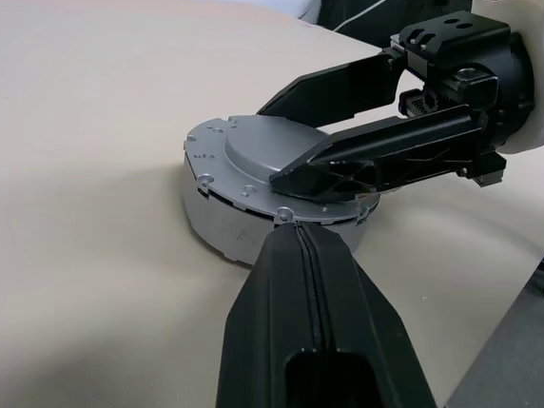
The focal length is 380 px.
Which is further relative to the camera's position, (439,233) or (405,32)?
(439,233)

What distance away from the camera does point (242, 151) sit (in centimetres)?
16.2

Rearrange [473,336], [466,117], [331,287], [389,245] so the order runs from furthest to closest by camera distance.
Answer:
[389,245] > [473,336] > [466,117] > [331,287]

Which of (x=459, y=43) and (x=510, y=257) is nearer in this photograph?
(x=459, y=43)

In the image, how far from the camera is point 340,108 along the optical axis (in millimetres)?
196

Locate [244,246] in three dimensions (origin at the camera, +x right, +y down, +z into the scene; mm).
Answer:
(-11, 18, 156)

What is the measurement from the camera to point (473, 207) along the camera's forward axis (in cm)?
26.0

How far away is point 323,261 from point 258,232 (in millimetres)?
77

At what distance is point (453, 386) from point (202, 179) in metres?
0.128

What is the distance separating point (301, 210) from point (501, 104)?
0.277 feet

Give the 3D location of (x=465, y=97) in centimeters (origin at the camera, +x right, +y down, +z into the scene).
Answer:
(6.9, -3.8, 13.6)

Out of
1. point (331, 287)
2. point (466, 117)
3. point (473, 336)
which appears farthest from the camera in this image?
point (473, 336)

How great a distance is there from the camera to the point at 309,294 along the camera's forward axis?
6.5 centimetres

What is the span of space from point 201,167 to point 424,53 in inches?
4.04

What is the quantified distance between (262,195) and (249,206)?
1.0 centimetres

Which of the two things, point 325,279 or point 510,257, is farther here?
point 510,257

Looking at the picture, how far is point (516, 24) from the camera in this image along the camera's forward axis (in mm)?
144

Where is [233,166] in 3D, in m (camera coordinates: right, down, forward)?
(-0.017, -0.016, 0.163)

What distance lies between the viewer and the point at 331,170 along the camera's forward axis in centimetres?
13.7

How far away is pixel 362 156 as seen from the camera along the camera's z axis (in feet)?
0.433

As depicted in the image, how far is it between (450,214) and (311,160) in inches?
5.90

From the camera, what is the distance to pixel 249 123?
0.612 ft

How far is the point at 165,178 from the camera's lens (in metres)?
0.212
